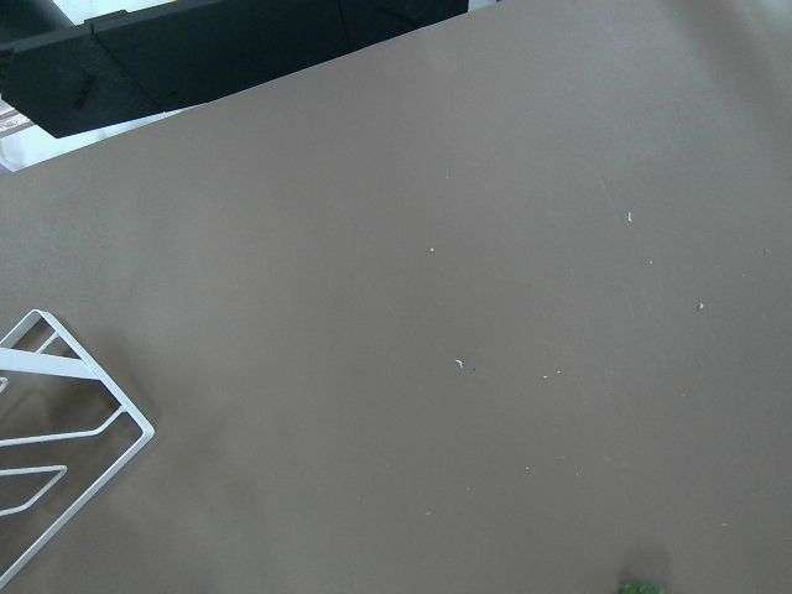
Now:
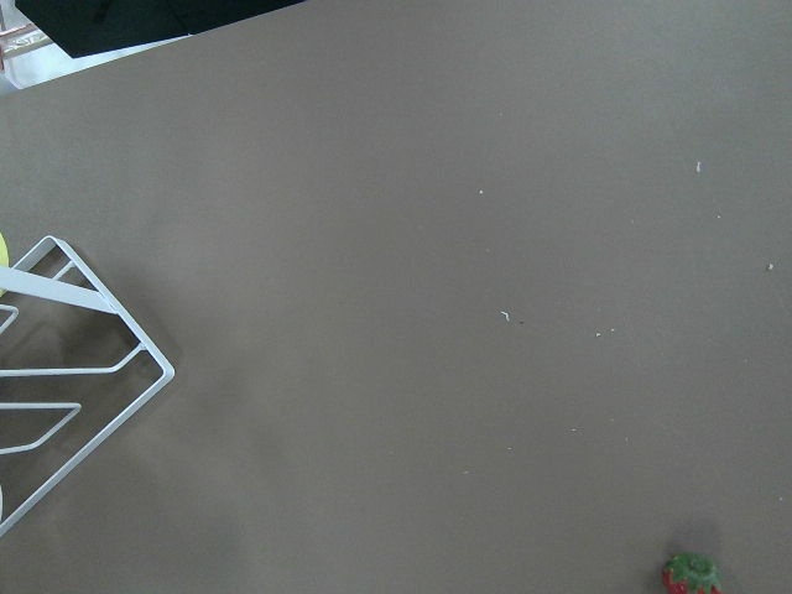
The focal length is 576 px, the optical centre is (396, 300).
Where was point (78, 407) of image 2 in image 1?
[64, 469]
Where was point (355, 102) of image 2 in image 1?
[314, 172]
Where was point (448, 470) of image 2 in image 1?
[412, 512]
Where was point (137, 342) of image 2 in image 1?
[118, 405]
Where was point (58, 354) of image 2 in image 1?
[46, 420]
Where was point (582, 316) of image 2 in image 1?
[530, 360]
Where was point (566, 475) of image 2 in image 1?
[522, 512]
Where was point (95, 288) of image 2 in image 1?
[78, 357]
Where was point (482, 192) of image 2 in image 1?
[433, 250]
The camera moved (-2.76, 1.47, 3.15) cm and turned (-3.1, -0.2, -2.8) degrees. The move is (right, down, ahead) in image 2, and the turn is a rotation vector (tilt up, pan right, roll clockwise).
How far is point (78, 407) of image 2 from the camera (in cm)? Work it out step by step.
Same point in image 1: (64, 469)
Lens distortion: small
Without the rotation = (64, 469) rotated by (3.1, 0.2, 2.8) degrees = (64, 419)
Shift in x = 64 - 78 = -14 px
Pixels from centre = 64 - 396 = -332 px
Depth = (focal length · move right - pixels from centre · move ahead) / shift = (576 · (-2.76) - (-332) · 3.15) / (-14) = (-1589.76 - (-1045.8)) / (-14) = -543.96 / (-14) = 38.9 cm
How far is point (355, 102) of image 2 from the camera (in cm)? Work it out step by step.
Same point in image 1: (314, 172)
Lens distortion: small
Without the rotation = (314, 172) rotated by (3.1, 0.2, 2.8) degrees = (322, 135)
Shift in x = 322 - 355 = -33 px
Pixels from centre = 322 - 396 = -74 px
Depth = (focal length · move right - pixels from centre · move ahead) / shift = (576 · (-2.76) - (-74) · 3.15) / (-33) = (-1589.76 - (-233.1)) / (-33) = -1356.66 / (-33) = 41.1 cm
